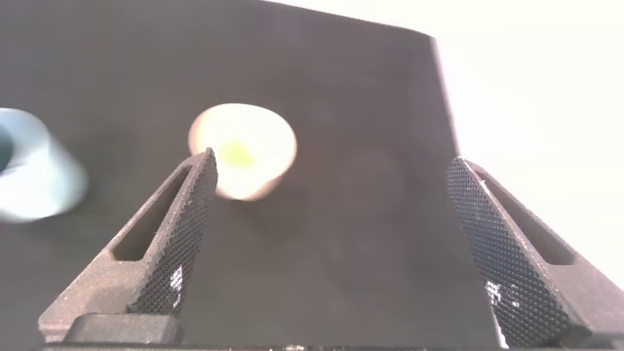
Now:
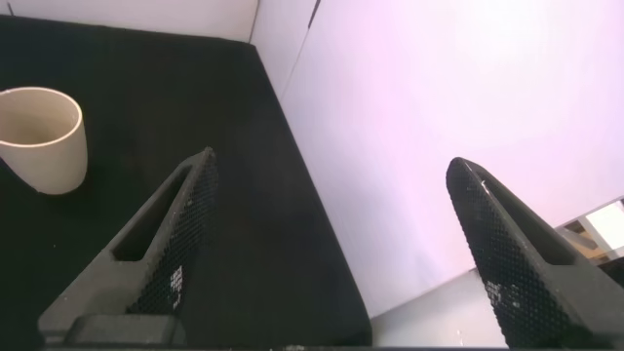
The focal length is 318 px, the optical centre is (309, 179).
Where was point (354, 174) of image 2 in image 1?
hidden
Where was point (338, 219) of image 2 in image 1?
hidden
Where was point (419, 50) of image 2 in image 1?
out of view
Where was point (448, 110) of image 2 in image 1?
out of view
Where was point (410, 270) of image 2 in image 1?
out of view
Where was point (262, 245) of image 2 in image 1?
[414, 298]
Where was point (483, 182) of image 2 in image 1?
on the gripper
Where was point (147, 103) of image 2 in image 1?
[322, 107]
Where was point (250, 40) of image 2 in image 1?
[433, 34]
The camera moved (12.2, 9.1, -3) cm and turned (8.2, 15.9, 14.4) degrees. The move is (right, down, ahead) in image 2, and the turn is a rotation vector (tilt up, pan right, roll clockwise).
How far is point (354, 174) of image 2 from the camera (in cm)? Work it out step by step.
In image 1: hidden, so can't triangulate
Depth by eye ≈ 44.1 cm
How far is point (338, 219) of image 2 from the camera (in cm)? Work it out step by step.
In image 1: hidden, so can't triangulate
Depth by eye ≈ 47.6 cm
